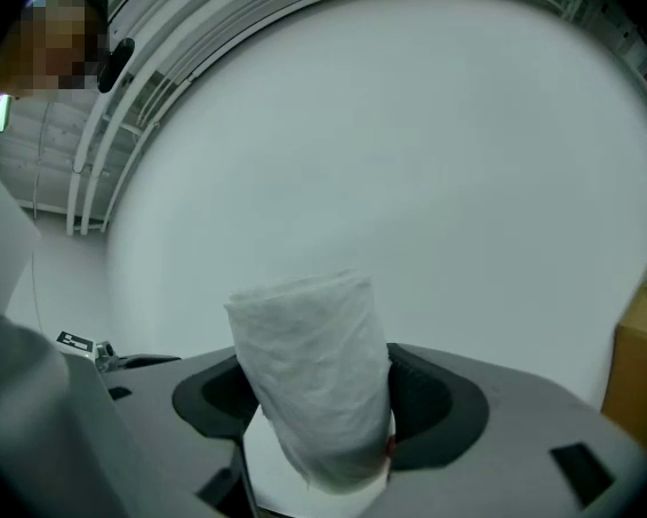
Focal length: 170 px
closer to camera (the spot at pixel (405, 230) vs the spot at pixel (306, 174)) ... the spot at pixel (405, 230)
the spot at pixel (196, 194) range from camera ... 53 cm
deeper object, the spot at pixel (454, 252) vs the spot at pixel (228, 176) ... the spot at pixel (228, 176)
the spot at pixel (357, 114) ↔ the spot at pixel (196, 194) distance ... 60 cm
